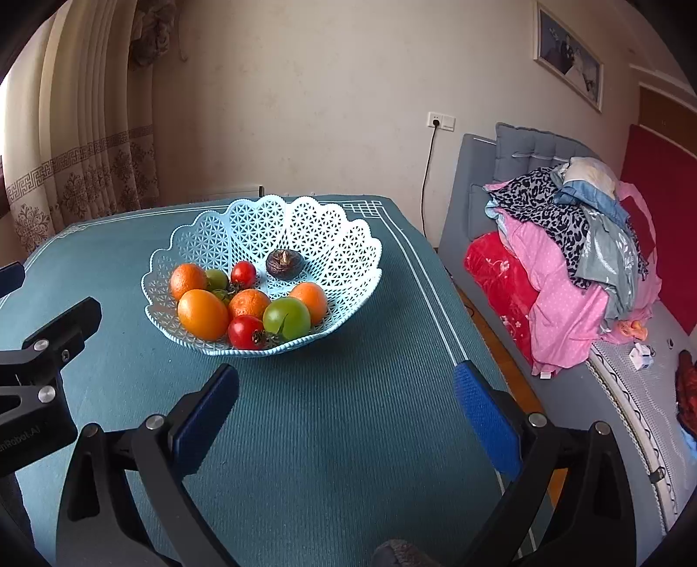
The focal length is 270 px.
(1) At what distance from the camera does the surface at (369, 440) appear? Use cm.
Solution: roughly 16.1 cm
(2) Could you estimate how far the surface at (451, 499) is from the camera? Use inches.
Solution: roughly 4.9 in
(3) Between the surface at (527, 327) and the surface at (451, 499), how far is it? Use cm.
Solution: roughly 112.6 cm
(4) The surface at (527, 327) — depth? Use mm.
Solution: roughly 978 mm
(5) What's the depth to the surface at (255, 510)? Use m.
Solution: roughly 0.115 m
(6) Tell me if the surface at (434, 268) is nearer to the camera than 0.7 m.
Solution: yes
